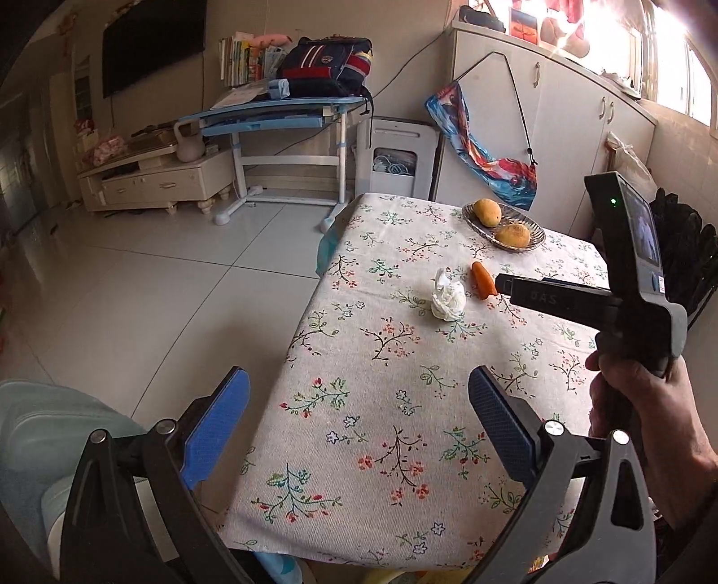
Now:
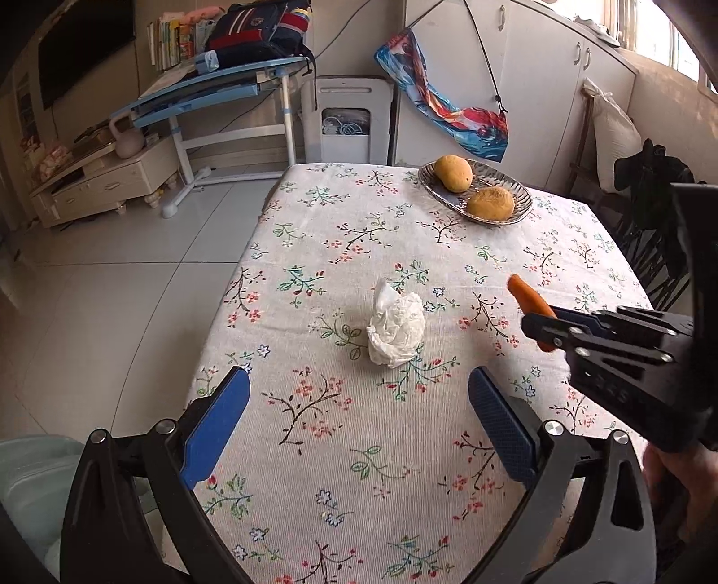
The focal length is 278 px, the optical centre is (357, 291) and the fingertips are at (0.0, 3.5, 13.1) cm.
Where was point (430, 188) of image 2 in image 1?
[470, 222]
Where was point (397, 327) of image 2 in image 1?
[450, 296]
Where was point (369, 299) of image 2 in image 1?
[430, 284]
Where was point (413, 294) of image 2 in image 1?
[459, 282]
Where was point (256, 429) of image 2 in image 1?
[355, 348]
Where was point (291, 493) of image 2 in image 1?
[378, 391]
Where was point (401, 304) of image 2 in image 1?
[452, 285]
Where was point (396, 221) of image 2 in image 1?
[446, 241]
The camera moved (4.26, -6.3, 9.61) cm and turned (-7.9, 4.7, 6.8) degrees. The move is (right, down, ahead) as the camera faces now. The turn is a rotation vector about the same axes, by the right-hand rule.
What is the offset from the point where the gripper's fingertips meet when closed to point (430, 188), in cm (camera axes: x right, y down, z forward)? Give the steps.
Match in image 1: (470, 222)
Lens distortion: too large to triangulate
Depth ≈ 29.2 cm
Right of the camera ≈ 8.2 cm
Down from the camera ≈ -11.7 cm
From the fingertips = (right, down, depth) − fingertips = (8.2, -11.7, 29.2) − (0.0, 3.5, 13.1) = (8.2, -15.2, 16.1) cm
Would the fingertips close on that exact spot? no
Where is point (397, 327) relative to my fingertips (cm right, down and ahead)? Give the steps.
Match in image 1: (450, 296)
Lens distortion: small
Corrected for the turn = (450, 296) rotated by (7.9, -4.7, -6.8) degrees = (424, 248)
Shift in y = 248 − 327 = -79 px
Pixels from centre = 248 − 291 = -43 px
Depth = (focal length × move down − pixels from centre × move ahead) ÷ shift = (278 × (-6.3) − (-43) × 9.61) ÷ (-79) = (-1751.4 − (-413.23)) ÷ (-79) = -1338.17 ÷ (-79) = 16.9 cm
Right of the camera = (x − centre x) × depth ÷ focal length = (397 − 357) × 16.9 ÷ 278 = 2.4 cm
Down from the camera = (y − centre y) × depth ÷ focal length = (327 − 291) × 16.9 ÷ 278 = 2.2 cm
From the fingertips = (right, down, depth) − fingertips = (2.4, 2.2, 16.9) − (0.0, 3.5, 13.1) = (2.4, -1.3, 3.8) cm
Would the fingertips close on that exact spot? no
